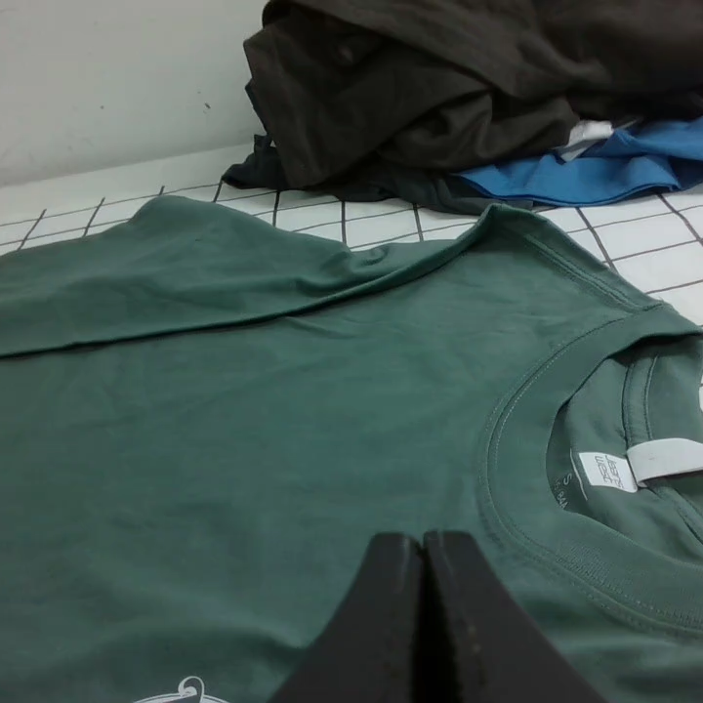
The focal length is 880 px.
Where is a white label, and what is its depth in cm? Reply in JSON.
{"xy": [606, 470], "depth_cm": 33.2}
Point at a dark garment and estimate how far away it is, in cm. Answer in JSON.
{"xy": [437, 84], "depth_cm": 56.3}
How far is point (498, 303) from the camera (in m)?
0.461
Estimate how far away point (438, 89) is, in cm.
56.3
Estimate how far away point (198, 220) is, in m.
0.586
